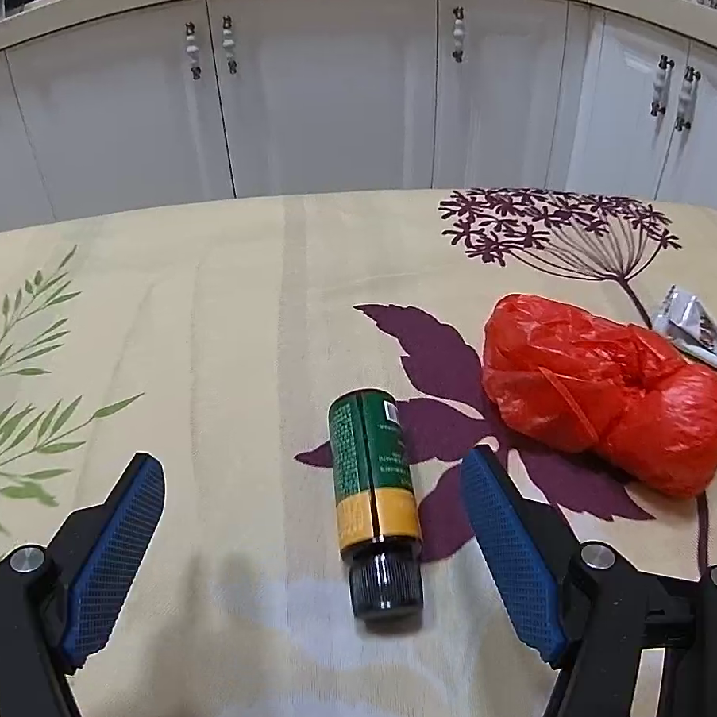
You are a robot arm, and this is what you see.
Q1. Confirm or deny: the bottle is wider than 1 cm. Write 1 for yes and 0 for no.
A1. 1

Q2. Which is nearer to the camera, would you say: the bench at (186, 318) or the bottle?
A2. In the depth comparison of the bench and the bottle, the closer one is the bottle.

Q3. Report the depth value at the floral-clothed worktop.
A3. Along the camera's viewing axis, the floral-clothed worktop is 20.2 cm out.

